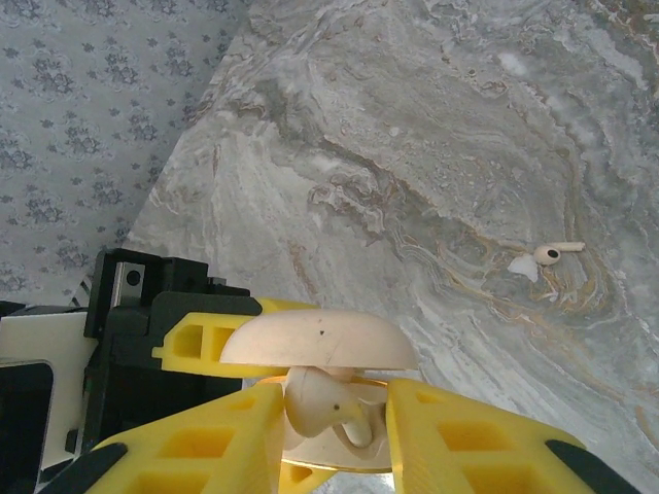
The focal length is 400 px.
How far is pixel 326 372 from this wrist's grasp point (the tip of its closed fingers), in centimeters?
0.7

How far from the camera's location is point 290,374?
0.319 ft

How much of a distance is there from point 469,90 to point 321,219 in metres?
0.18

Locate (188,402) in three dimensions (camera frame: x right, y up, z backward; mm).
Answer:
(-61, -67, -172)

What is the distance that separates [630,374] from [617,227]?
0.09 meters

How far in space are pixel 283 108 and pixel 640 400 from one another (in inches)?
17.32

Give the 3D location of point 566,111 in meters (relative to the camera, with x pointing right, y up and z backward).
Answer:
(0.181, 0.104, -0.306)

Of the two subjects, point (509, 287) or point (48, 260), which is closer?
point (509, 287)

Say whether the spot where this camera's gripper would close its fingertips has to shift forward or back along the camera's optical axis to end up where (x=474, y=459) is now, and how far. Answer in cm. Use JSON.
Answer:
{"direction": "back", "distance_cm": 3.5}

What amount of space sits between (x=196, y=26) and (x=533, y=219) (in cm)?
58.0

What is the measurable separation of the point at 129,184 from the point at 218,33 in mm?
284

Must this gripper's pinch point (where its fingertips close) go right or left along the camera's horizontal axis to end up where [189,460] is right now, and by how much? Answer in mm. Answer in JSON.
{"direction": "left", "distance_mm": 22}

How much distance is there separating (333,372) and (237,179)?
439 millimetres

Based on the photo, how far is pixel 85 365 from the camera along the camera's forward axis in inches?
6.34

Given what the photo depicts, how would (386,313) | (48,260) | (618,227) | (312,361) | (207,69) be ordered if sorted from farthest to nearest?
(207,69) > (48,260) > (386,313) > (618,227) > (312,361)

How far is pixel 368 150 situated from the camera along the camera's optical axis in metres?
0.40

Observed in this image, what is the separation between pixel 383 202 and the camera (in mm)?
374

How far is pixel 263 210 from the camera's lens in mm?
462

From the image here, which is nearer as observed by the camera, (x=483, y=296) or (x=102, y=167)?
(x=483, y=296)

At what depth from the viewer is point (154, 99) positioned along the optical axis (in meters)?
0.62

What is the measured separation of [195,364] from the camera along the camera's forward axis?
0.424 ft

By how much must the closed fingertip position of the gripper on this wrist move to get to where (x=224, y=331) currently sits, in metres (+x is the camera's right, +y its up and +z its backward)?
(-0.035, 0.008, -0.035)

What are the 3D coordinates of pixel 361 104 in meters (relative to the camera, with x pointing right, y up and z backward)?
(0.033, 0.151, -0.424)

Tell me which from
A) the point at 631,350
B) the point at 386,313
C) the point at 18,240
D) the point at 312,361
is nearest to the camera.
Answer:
the point at 312,361

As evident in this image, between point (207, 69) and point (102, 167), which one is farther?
point (207, 69)

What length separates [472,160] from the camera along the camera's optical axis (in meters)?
0.34

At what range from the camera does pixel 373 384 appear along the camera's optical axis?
0.10 metres
